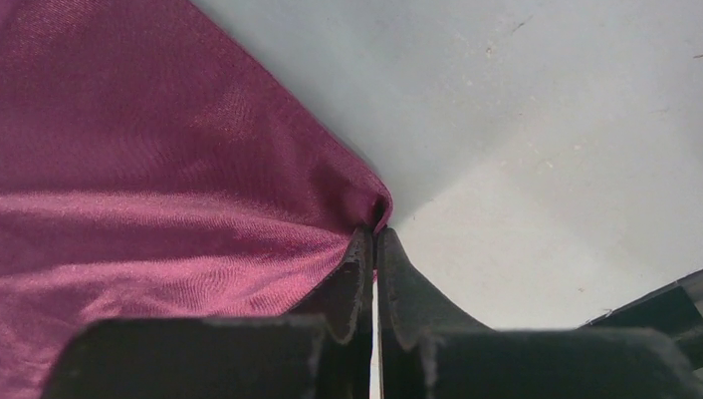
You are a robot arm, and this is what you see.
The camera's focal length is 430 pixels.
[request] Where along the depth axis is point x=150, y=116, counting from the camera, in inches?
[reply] I'd estimate 5.0 in.
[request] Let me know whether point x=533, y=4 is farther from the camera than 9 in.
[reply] No.
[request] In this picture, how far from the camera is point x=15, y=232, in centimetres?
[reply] 16.3 cm or so.
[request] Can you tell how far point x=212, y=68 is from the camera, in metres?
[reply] Roughly 0.118 m.
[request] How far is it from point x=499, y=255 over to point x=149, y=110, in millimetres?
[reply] 125 mm or so.
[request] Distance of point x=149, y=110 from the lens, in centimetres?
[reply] I'd say 12.7 cm.
